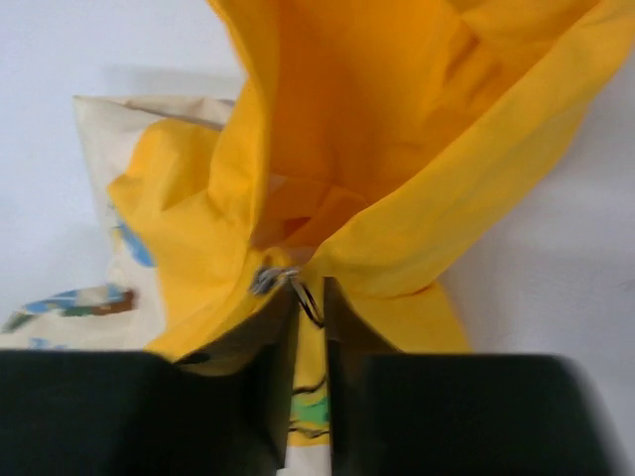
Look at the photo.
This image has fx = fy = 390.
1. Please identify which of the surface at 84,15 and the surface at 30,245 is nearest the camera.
The surface at 84,15.
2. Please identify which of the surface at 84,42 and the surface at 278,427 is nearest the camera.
The surface at 278,427.
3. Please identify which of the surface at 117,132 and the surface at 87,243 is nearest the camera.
The surface at 117,132.
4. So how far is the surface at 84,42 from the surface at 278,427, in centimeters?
36.9 centimeters.
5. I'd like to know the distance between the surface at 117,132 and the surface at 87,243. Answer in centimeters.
14.1 centimeters.
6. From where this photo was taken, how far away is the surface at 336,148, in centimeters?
25.0 centimeters.
